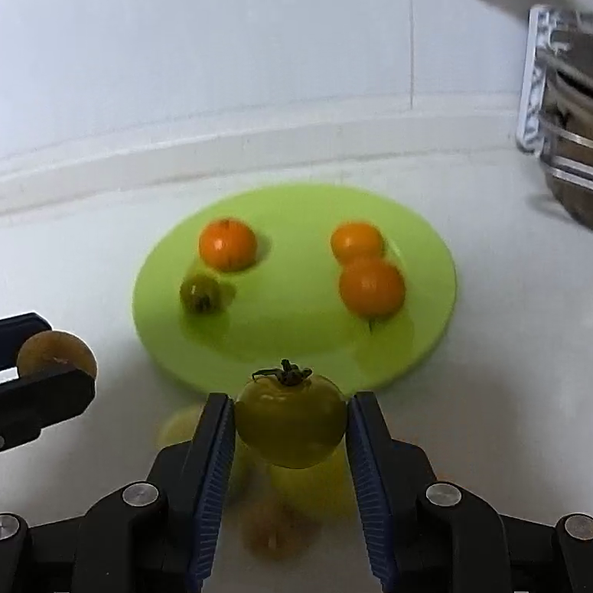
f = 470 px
How far should the jaws open to grab the green persimmon near <291, 420>?
a) 7 mm
b) 3 mm
c) 14 mm
d) 28 mm
Answer: d) 28 mm
the depth at the green plate near <284, 334>?
a) 546 mm
b) 297 mm
Answer: b) 297 mm
Report the depth value at the green persimmon near <291, 420>.
a) 369 mm
b) 670 mm
c) 112 mm
d) 203 mm
Answer: c) 112 mm
